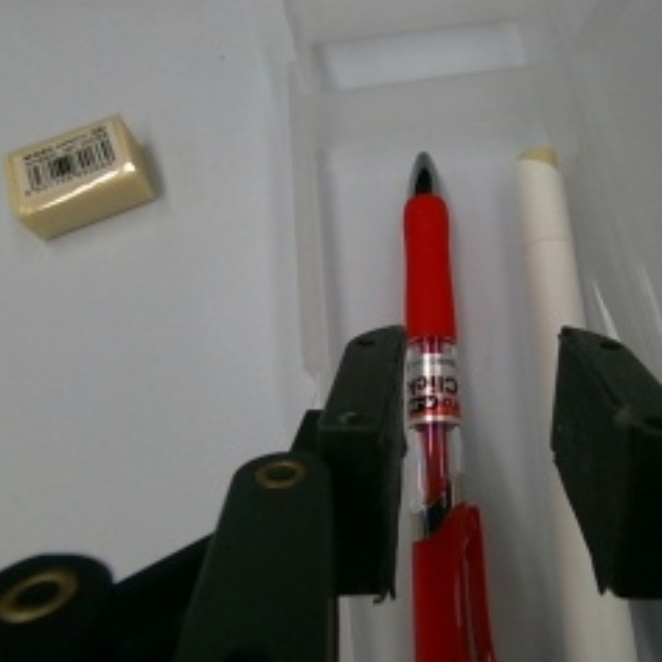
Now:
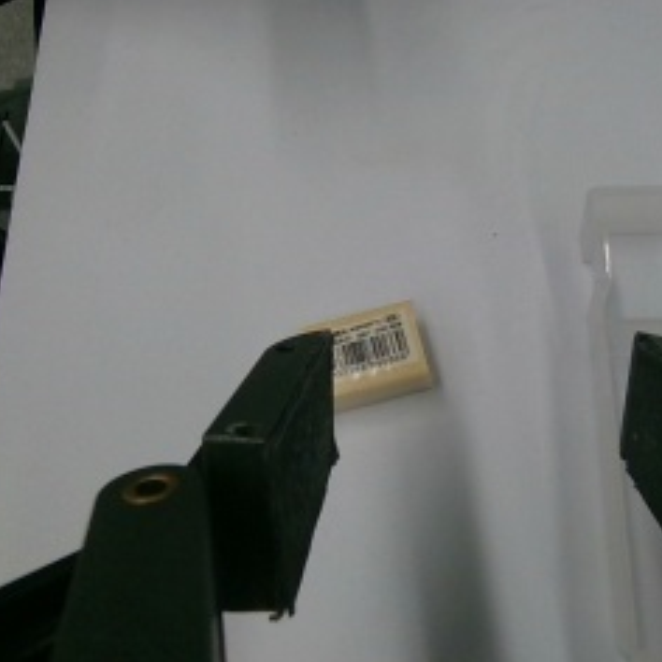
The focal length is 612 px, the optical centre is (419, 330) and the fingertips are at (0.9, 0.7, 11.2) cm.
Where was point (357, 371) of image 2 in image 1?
[62, 183]
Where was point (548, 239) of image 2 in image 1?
[272, 56]
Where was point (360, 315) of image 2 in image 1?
[67, 133]
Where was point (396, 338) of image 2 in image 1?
[102, 147]
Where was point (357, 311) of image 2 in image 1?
[64, 131]
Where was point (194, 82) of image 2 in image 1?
out of view
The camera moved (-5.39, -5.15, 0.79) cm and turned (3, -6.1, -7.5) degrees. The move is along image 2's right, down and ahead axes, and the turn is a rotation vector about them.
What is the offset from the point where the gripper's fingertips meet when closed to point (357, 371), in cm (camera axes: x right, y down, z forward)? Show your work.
Match in image 1: (62, 183)
Lens distortion: small
Corrected for the turn = (62, 183) rotated by (-3, 6.1, 7.5) degrees = (166, 185)
Shift in x = 166 - 357 = -191 px
Pixels from centre = 166 - 419 = -253 px
Depth = (focal length * move right - pixels from centre * move ahead) / shift = (612 * (-5.39) - (-253) * 0.79) / (-191) = (-3298.68 - (-199.87)) / (-191) = -3098.81 / (-191) = 16.2 cm
Right of the camera = (x - centre x) * depth / focal length = (357 - 419) * 16.2 / 612 = -1.6 cm
Down from the camera = (y - centre y) * depth / focal length = (371 - 330) * 16.2 / 612 = 1.1 cm
Offset = (right, down, depth) - fingertips = (-1.6, 1.1, 16.2) - (0.9, 0.7, 11.2) = (-2.5, 0.4, 5.0) cm
Between the fingers? no
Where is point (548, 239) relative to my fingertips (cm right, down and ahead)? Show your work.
Match in image 1: (272, 56)
Lens distortion: small
Corrected for the turn = (272, 56) rotated by (-3, 6.1, 7.5) degrees = (375, 86)
Shift in x = 375 - 548 = -173 px
Pixels from centre = 375 - 419 = -44 px
Depth = (focal length * move right - pixels from centre * move ahead) / shift = (612 * (-5.39) - (-44) * 0.79) / (-173) = (-3298.68 - (-34.76)) / (-173) = -3263.92 / (-173) = 18.9 cm
Right of the camera = (x - centre x) * depth / focal length = (548 - 419) * 18.9 / 612 = 4.0 cm
Down from the camera = (y - centre y) * depth / focal length = (239 - 330) * 18.9 / 612 = -2.8 cm
Offset = (right, down, depth) - fingertips = (4.0, -2.8, 18.9) - (0.9, 0.7, 11.2) = (3.1, -3.5, 7.7) cm
Between the fingers? no
